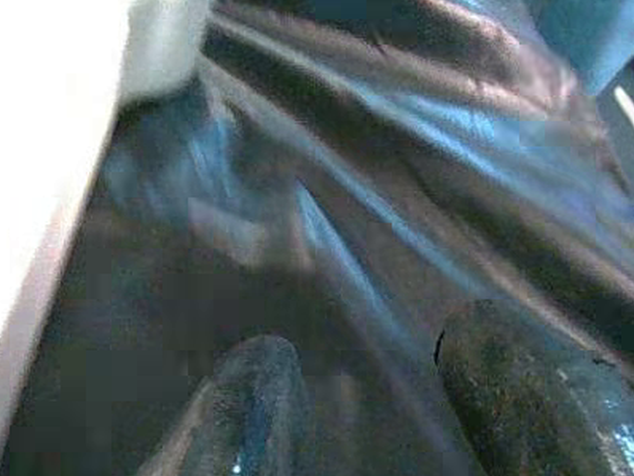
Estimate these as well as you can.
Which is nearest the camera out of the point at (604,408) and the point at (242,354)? point at (604,408)
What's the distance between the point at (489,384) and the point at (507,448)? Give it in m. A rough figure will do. 0.01
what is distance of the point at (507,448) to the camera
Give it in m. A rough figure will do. 0.07
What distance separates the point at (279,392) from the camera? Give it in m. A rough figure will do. 0.08
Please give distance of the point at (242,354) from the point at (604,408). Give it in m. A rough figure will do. 0.04
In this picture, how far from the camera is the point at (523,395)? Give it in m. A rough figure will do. 0.07
